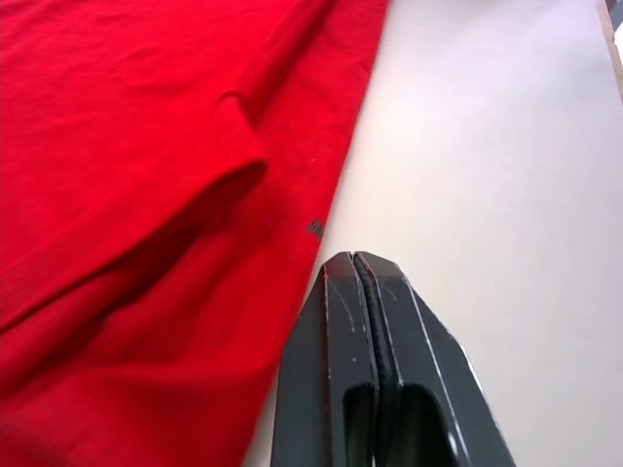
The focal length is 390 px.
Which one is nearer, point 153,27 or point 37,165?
point 37,165

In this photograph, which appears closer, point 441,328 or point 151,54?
point 441,328

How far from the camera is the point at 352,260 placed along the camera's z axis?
83mm

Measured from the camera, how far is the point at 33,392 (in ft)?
0.33

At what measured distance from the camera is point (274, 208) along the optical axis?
0.14 metres

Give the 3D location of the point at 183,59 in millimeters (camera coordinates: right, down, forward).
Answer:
(-72, -97, 214)

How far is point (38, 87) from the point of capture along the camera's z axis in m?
0.20

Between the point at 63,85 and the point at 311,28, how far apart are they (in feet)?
0.46

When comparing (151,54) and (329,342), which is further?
(151,54)

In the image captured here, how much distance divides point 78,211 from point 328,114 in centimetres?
11.5

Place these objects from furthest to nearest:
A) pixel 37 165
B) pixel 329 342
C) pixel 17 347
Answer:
pixel 37 165, pixel 17 347, pixel 329 342

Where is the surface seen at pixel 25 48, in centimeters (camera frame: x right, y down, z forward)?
(-16.5, -10.7, 21.8)

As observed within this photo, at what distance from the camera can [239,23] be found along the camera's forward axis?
0.23 meters

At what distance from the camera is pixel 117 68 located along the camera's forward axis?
0.21 m

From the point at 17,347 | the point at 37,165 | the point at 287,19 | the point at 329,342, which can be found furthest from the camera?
the point at 287,19

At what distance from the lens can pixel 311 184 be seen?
154 mm

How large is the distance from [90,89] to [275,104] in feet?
0.34

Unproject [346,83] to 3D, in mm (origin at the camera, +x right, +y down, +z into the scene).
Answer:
(18, -79, 202)

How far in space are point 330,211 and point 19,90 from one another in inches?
7.04

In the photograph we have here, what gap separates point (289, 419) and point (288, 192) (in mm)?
105

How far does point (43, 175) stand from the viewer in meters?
0.16

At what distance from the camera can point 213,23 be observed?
0.23 m

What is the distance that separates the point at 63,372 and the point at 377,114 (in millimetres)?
167
